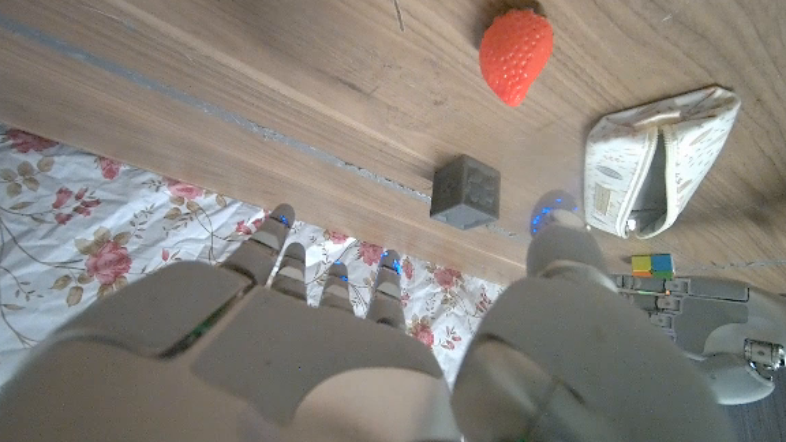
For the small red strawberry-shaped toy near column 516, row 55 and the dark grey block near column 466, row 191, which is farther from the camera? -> dark grey block
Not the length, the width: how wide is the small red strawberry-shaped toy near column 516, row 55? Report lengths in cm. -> 4
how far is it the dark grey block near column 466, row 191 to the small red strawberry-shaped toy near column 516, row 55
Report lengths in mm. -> 151
